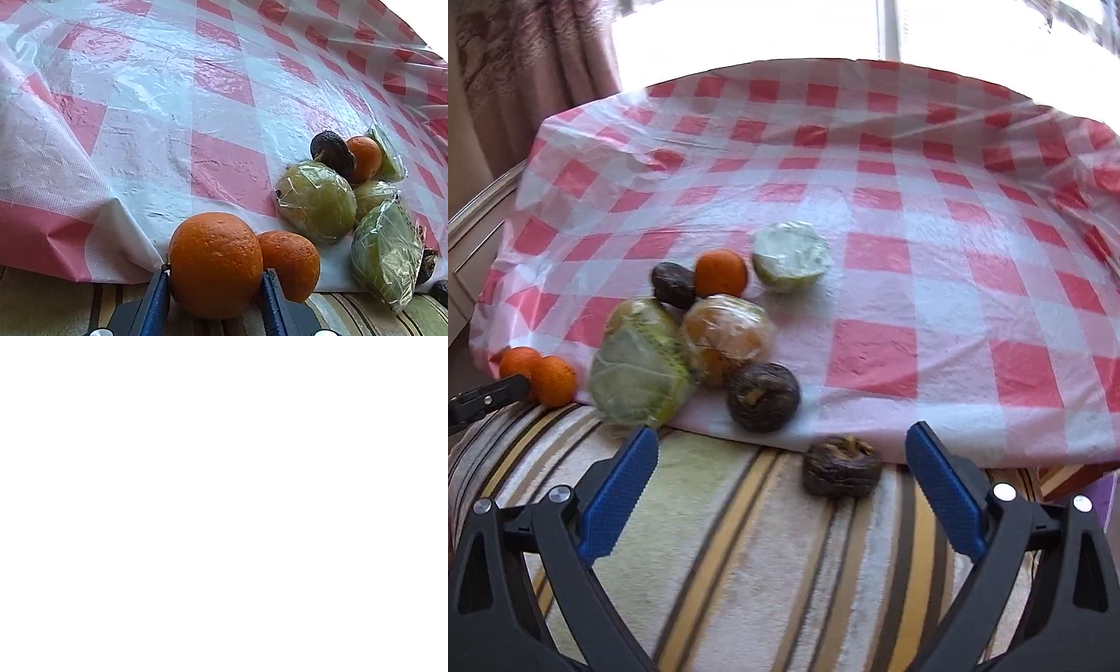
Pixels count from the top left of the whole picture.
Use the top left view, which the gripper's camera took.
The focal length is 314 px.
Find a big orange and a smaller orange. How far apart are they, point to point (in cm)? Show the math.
Big orange: at (215, 263), depth: about 10.7 cm
Smaller orange: at (293, 263), depth: about 13.0 cm
Difference across the image: about 3.4 cm
Depth difference = 13.0 - 10.7 = 2.3 cm
Straight-line distance = sqrt(difference across the image^2 + depth difference^2) = sqrt(3.4^2 + 2.3^2) = 4.1 cm
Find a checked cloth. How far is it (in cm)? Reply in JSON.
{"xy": [132, 78], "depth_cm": 21.0}
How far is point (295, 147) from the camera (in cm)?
24.8
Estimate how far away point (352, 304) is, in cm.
16.6
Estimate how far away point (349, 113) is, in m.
0.364
